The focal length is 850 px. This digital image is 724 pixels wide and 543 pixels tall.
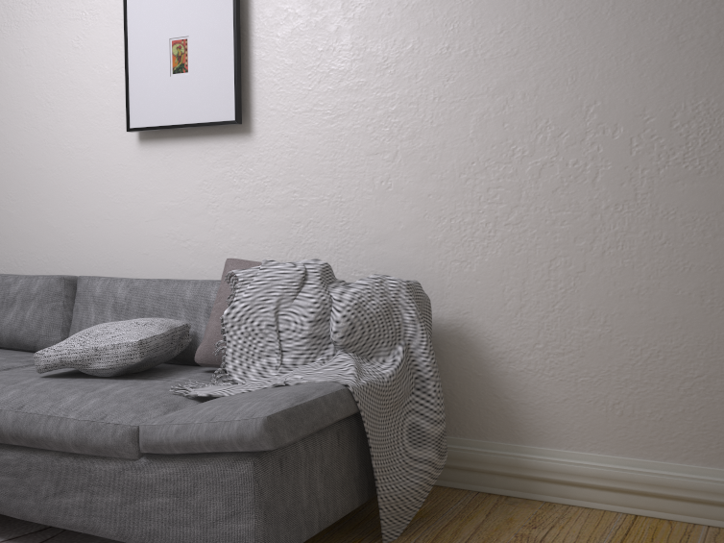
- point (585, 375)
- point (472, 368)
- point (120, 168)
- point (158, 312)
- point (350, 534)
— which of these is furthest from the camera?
point (120, 168)

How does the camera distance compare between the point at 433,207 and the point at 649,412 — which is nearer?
the point at 649,412

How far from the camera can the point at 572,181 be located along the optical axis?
2.81 m

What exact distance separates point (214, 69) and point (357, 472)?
173 centimetres

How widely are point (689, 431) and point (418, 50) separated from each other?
61.9 inches

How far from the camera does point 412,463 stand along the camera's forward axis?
2628mm

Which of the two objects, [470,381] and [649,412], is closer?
[649,412]

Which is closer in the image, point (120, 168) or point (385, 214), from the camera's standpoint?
point (385, 214)

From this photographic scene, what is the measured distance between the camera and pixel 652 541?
99.9 inches

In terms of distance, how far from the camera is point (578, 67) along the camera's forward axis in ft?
9.12

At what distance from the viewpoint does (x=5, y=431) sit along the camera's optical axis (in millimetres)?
2429

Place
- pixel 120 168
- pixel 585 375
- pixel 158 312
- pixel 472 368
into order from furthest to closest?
pixel 120 168 → pixel 158 312 → pixel 472 368 → pixel 585 375

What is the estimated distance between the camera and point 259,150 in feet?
11.0

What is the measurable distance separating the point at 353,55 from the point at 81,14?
4.59ft

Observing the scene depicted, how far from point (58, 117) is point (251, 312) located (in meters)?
1.71

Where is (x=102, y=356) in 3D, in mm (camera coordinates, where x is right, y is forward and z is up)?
(-839, 2736, -273)

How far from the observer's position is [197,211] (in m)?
3.53

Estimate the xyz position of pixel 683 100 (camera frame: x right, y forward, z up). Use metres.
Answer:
(0.99, 2.64, 0.53)

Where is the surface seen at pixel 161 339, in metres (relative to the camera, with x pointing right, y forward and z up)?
(-0.67, 2.84, -0.23)

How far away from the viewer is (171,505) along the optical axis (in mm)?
2182

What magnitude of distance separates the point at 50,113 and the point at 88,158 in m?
0.31

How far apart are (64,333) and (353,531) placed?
1539mm

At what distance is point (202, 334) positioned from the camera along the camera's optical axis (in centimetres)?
307
